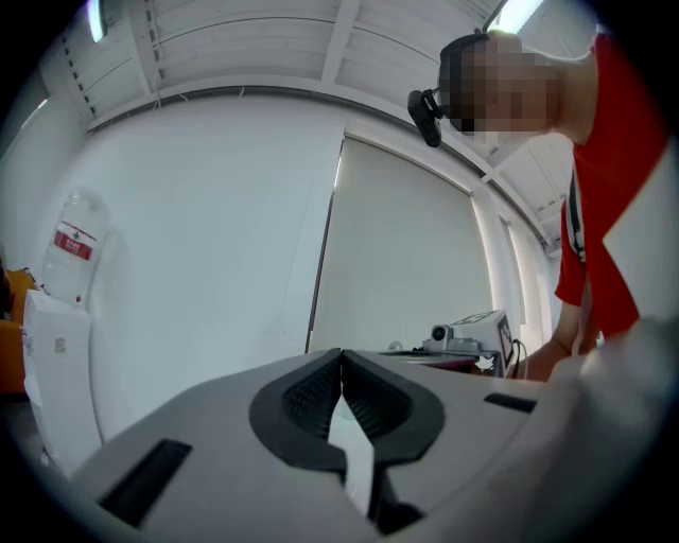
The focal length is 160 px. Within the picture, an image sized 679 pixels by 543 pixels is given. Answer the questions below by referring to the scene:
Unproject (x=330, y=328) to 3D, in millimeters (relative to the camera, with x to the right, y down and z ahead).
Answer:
(-42, 260, 709)

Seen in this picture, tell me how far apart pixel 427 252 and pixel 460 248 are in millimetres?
447

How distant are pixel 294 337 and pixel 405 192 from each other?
123.9 centimetres

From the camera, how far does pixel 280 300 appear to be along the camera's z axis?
52.6cm

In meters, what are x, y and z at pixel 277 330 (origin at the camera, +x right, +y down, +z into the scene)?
(-0.206, 0.195, 0.495)

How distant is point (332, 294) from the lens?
75.6 cm

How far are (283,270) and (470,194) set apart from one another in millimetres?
2171

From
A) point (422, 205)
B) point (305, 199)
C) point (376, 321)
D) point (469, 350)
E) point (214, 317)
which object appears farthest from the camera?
point (422, 205)

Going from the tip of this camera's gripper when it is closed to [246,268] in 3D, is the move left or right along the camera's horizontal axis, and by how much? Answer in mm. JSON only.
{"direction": "left", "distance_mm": 342}

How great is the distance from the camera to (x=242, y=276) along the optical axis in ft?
1.702

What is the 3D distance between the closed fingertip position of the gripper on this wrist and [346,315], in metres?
0.654

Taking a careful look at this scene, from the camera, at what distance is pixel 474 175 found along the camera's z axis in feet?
4.368

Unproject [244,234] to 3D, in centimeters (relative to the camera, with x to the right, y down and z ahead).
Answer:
(-36.9, -14.3, 56.2)

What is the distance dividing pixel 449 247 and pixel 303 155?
3.903 ft

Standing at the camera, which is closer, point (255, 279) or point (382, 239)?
point (255, 279)

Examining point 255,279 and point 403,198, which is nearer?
point 255,279

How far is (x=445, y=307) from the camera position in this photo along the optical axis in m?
0.928

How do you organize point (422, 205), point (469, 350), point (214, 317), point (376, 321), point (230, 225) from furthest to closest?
point (422, 205) → point (376, 321) → point (230, 225) → point (214, 317) → point (469, 350)

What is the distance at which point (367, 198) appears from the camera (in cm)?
98.9

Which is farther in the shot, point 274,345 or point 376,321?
point 376,321

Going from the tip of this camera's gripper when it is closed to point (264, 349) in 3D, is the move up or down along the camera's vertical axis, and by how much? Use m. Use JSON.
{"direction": "down", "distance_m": 0.202}

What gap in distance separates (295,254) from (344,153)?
1004 mm

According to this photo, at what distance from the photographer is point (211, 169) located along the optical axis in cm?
60.7

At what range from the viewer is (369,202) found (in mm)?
986

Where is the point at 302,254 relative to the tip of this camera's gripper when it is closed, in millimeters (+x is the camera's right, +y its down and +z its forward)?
(-146, -120, 482)

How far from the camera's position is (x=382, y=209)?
997 millimetres

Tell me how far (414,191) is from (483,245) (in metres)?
0.939
